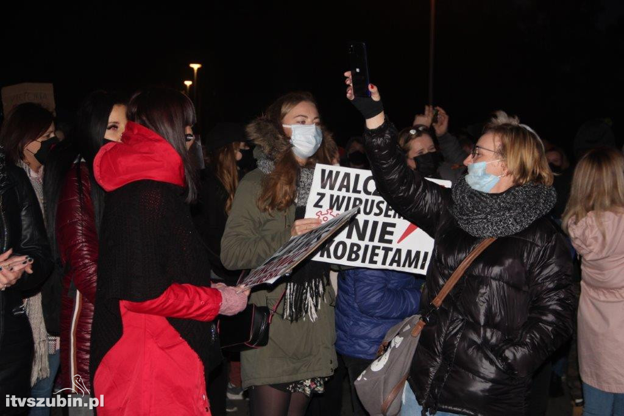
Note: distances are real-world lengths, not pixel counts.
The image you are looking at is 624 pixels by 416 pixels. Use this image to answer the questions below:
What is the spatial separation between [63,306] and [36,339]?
569 mm

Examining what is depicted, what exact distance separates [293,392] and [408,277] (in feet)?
3.74

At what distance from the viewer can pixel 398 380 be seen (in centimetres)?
321

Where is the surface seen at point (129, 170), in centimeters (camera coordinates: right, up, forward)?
(-77, 16, 252)

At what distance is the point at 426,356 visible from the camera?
10.1 ft

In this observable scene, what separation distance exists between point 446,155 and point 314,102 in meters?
2.47

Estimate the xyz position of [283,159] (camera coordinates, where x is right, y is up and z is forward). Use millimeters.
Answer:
(-186, 311, 3844)

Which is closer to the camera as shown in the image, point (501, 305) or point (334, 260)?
point (501, 305)

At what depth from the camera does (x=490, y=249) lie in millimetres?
3029

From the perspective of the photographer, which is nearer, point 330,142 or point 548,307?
point 548,307

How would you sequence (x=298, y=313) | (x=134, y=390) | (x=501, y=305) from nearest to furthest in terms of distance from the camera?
(x=134, y=390), (x=501, y=305), (x=298, y=313)

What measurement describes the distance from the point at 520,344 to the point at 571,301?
0.35 m

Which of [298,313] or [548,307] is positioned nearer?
[548,307]

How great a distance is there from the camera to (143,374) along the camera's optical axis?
8.18 ft

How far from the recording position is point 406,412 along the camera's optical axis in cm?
321

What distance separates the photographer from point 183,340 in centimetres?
264

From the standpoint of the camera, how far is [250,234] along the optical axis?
3.67 metres

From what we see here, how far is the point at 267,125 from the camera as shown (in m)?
3.96

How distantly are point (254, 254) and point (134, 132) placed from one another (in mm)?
1188

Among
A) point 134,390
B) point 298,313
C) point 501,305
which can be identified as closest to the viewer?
point 134,390

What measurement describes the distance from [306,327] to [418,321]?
33.2 inches

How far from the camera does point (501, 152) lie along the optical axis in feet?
10.6

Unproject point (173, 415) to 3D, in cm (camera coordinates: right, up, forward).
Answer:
(-59, -88, 255)
